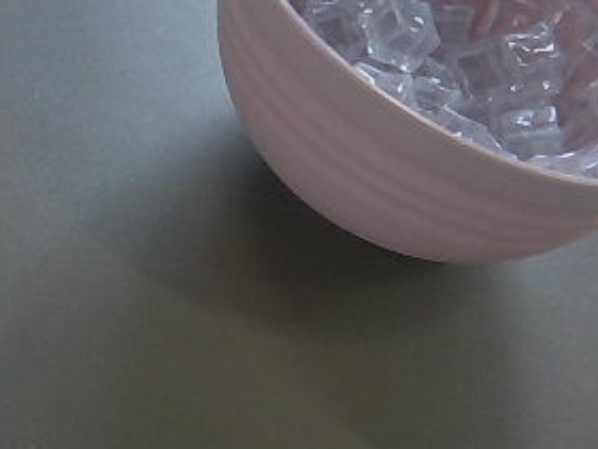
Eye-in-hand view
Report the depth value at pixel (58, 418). Estimated at 29.7cm.
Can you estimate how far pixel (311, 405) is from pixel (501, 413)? ~7.9cm
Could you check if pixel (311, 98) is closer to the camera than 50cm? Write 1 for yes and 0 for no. 1
